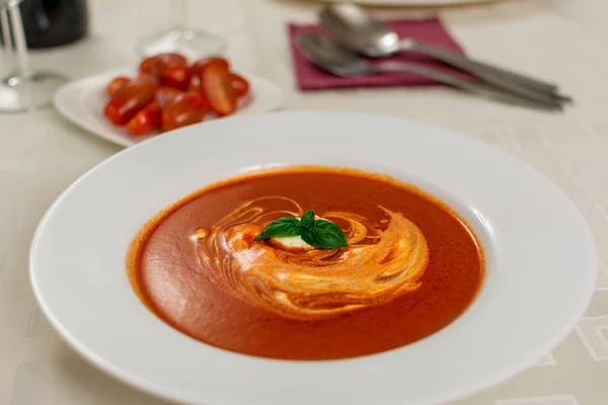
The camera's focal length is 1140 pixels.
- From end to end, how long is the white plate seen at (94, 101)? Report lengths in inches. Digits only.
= 6.1
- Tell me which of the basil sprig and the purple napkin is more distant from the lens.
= purple napkin
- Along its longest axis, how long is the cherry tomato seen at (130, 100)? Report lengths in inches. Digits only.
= 1.5
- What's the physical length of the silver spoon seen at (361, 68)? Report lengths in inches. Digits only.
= 8.0
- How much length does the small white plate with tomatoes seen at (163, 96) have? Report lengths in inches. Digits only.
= 5.9
